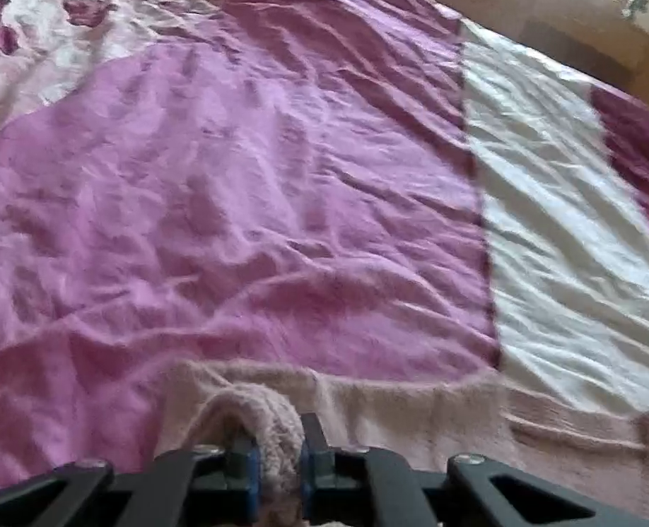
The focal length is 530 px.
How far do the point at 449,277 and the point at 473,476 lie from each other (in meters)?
0.32

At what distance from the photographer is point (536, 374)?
33.4 cm

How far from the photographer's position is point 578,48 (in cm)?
203.2

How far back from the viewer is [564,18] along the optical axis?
197.8cm

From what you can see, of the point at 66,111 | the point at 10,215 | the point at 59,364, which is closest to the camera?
the point at 59,364

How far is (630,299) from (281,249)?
1.161 feet

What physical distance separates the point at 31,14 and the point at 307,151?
1.440 feet

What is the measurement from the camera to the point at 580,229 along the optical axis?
530mm

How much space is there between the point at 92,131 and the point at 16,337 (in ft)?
0.76

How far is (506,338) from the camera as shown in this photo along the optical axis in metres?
0.36

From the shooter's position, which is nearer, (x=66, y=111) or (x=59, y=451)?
(x=59, y=451)

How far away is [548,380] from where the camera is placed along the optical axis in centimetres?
33.4

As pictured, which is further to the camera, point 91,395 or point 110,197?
point 110,197

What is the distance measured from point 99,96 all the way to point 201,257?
243 millimetres

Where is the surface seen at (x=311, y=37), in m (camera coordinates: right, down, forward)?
(-0.014, -0.336, 0.730)

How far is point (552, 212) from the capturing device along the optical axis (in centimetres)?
52.8

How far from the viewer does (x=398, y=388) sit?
11.16 inches

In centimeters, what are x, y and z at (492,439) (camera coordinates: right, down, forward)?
(9.9, 9.9, 28.1)

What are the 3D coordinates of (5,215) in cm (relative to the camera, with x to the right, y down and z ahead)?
(-21.1, -3.5, 30.3)

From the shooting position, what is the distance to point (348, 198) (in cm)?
44.2

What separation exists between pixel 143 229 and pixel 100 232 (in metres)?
0.03

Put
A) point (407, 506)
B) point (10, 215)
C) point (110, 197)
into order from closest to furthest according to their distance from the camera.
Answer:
point (407, 506) → point (10, 215) → point (110, 197)

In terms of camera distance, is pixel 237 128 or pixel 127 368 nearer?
pixel 127 368
